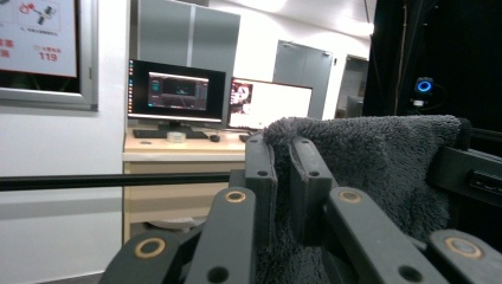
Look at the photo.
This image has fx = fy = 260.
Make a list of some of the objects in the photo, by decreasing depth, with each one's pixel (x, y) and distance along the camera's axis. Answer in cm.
- black computer monitor: [354, 104]; 243.2 cm
- black computer monitor: [253, 104]; 181.7 cm
- gray cabinet: [165, 31]; 175.3 cm
- black computer monitor: [167, 94]; 163.0 cm
- black keyboard: [137, 133]; 148.0 cm
- tape roll: [173, 137]; 141.6 cm
- wooden desk: [143, 204]; 135.6 cm
- framed wall poster: [49, 47]; 99.8 cm
- black metal rod: [13, 184]; 82.5 cm

